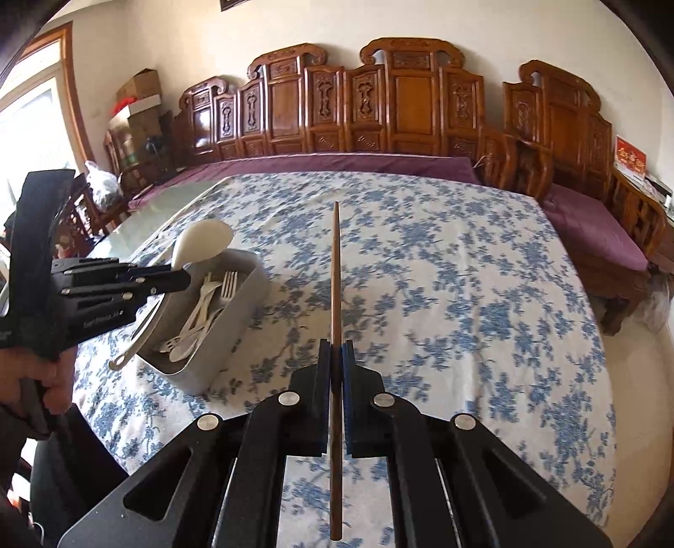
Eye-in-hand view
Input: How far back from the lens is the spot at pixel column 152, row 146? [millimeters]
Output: 1348
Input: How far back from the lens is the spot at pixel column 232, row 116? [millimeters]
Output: 1337
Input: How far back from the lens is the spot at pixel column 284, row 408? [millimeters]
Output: 74
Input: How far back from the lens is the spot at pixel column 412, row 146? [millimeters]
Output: 1111
